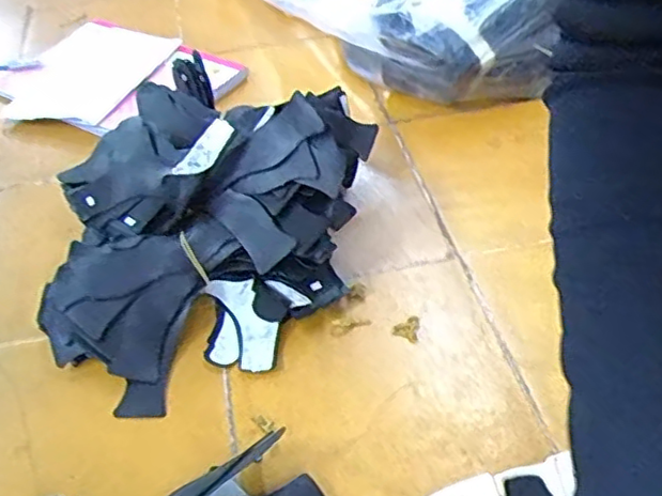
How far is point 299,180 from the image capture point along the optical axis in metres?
0.518

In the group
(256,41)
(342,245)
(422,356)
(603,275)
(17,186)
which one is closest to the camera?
(603,275)

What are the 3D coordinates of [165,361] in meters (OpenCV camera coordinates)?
(-0.121, 0.083, 0.506)

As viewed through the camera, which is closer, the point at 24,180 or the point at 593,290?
the point at 593,290

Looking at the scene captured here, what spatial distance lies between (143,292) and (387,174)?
0.263 meters

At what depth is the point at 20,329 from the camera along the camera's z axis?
54.9cm

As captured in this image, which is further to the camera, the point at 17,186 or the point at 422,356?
the point at 17,186

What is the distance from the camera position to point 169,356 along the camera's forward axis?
508 mm

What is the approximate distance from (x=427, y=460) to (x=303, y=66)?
0.548 metres

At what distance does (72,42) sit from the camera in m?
0.856

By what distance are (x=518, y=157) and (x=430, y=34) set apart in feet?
0.476

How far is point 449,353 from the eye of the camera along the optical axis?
0.506m

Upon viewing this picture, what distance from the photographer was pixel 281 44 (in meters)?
0.849

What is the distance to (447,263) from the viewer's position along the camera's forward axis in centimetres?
56.5

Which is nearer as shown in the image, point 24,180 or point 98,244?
point 98,244

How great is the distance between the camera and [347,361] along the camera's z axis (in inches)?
19.88

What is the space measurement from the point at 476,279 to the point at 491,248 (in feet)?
0.129

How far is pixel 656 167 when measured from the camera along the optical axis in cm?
29.8

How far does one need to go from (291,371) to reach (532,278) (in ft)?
0.672

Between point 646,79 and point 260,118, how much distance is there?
37.3 centimetres

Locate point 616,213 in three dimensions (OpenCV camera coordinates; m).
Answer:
(0.127, -0.015, 0.308)

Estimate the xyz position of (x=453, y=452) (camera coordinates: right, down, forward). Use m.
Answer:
(0.080, 0.133, 0.450)

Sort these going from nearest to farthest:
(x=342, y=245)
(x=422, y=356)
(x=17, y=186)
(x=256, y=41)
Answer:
(x=422, y=356) → (x=342, y=245) → (x=17, y=186) → (x=256, y=41)
